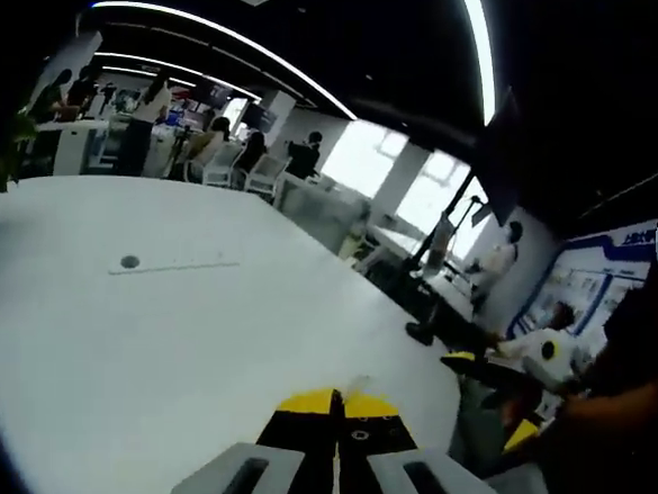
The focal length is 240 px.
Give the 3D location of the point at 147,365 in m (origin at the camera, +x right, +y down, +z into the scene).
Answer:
(-0.219, 0.129, 0.195)

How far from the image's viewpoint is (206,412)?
0.621ft

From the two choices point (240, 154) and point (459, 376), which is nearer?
point (459, 376)

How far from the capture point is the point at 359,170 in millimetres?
5121

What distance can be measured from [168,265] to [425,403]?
0.562 metres

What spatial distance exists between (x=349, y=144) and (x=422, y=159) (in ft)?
5.756

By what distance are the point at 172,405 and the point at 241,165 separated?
3119 mm

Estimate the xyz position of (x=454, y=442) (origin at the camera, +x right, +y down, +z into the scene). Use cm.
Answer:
(23.0, 34.7, 27.6)

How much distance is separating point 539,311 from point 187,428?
3.815 metres

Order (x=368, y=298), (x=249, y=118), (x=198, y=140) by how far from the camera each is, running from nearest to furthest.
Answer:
(x=368, y=298)
(x=198, y=140)
(x=249, y=118)

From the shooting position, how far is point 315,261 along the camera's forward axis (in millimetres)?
741

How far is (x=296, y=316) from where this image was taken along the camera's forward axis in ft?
1.444

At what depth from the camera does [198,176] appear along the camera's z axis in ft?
7.421

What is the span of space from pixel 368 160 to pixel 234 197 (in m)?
4.598

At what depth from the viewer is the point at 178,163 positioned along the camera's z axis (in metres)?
2.324

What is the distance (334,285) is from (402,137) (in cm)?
500.2

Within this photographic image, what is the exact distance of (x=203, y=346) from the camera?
10.70 inches

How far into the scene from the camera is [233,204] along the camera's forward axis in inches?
34.14

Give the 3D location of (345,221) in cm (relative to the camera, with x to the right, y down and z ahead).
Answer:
(7.4, -11.4, 105.0)

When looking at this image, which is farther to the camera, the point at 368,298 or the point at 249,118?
the point at 249,118

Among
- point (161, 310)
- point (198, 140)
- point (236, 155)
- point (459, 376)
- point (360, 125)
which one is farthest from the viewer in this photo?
point (360, 125)

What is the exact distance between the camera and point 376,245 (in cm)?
232.3

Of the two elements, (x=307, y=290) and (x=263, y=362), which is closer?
(x=263, y=362)
